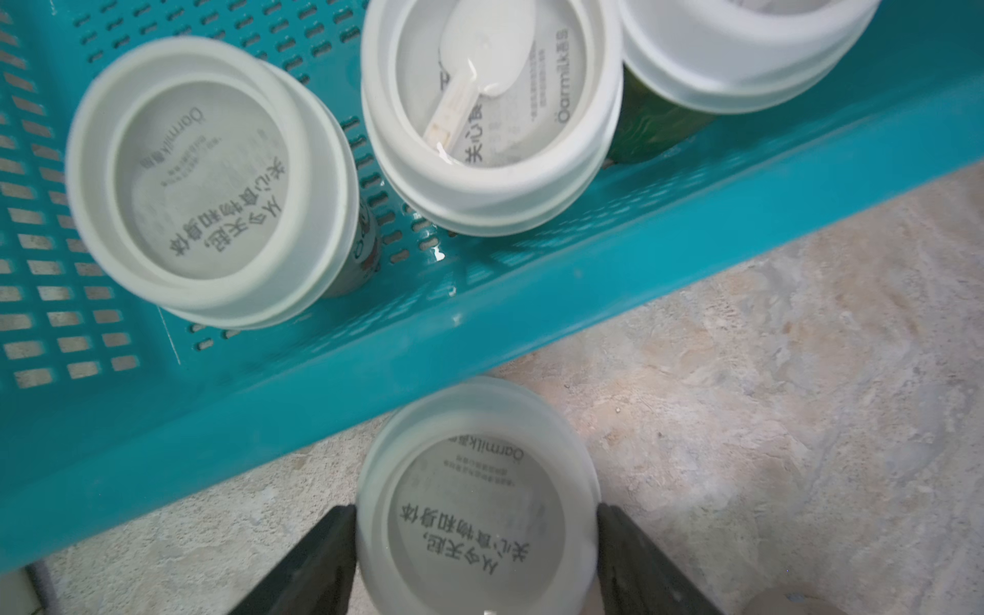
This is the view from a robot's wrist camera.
In the camera's view, shifting the gripper which way, left or right, would widen the sideways gap to the yogurt cup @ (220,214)?
right
Would a gripper entering from the left border of the photo reach the yogurt cup sooner than one entering from the right border?
yes
